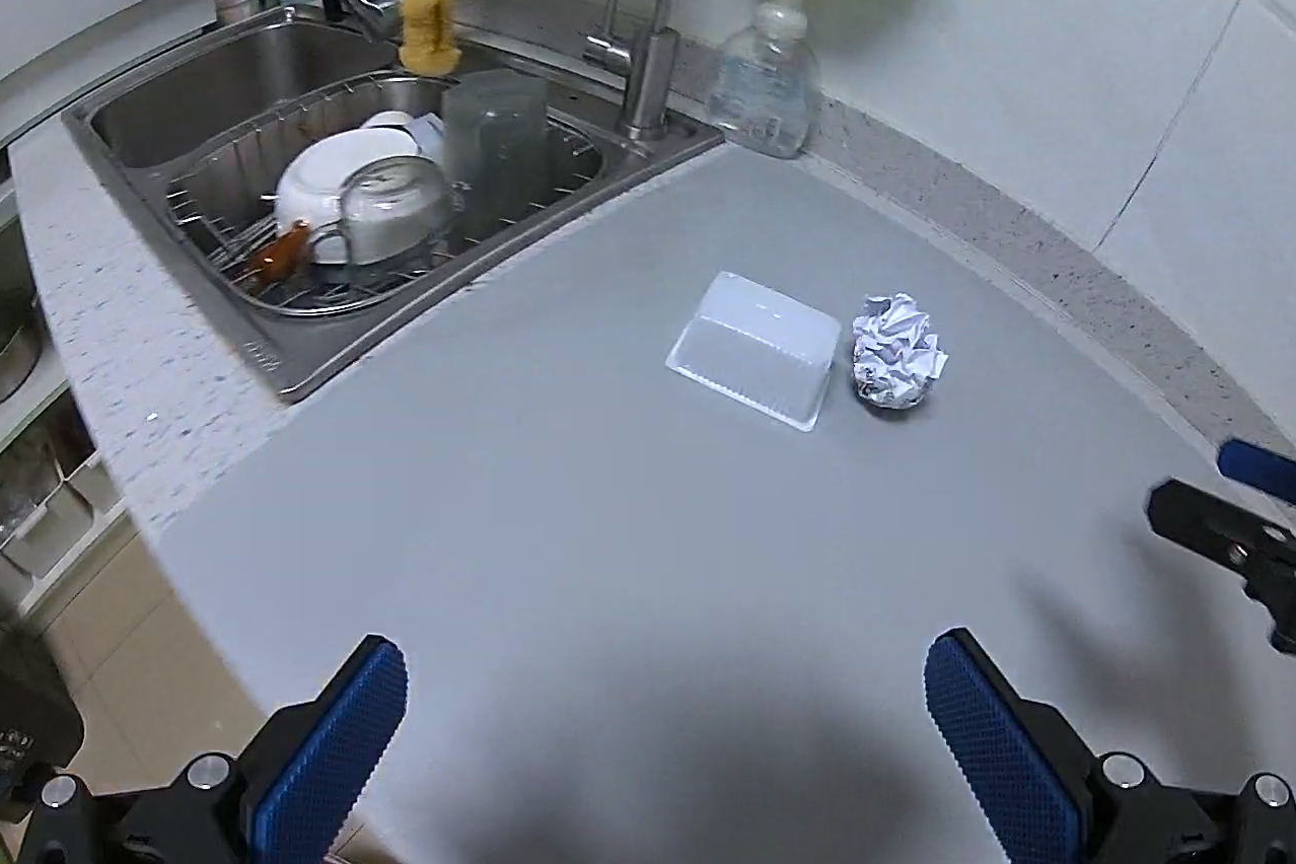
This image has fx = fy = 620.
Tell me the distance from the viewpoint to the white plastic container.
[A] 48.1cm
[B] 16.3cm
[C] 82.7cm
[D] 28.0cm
[D] 28.0cm
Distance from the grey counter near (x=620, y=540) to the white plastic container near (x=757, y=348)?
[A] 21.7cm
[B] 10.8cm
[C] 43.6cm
[B] 10.8cm
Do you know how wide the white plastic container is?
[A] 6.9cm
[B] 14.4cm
[A] 6.9cm
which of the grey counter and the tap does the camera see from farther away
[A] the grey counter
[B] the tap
[B] the tap
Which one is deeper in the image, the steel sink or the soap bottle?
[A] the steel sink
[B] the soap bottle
[A] the steel sink
